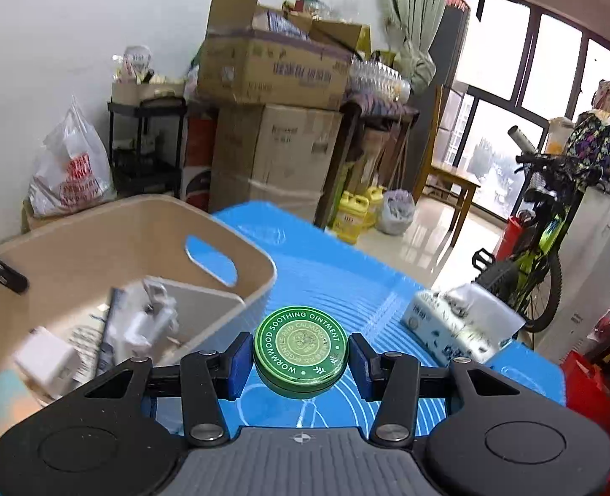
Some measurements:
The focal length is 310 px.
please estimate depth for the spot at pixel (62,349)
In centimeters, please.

20.2cm.

